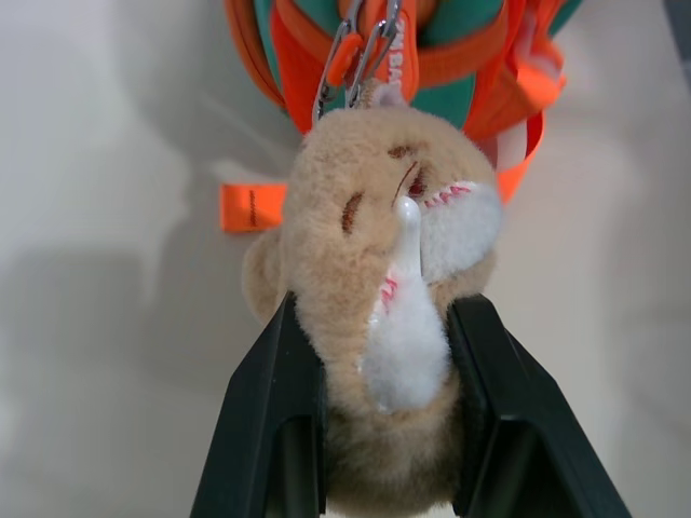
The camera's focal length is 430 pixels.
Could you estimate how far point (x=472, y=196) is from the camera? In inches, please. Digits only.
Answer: 3.1
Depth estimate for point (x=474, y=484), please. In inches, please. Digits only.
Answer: 2.6
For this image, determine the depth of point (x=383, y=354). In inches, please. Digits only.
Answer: 2.7
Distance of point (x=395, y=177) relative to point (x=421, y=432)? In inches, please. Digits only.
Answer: 1.7
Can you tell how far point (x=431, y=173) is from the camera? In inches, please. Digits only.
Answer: 3.1
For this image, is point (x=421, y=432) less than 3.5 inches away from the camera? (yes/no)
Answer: yes
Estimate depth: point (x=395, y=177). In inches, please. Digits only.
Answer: 3.0
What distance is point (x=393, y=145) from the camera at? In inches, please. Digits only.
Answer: 3.0
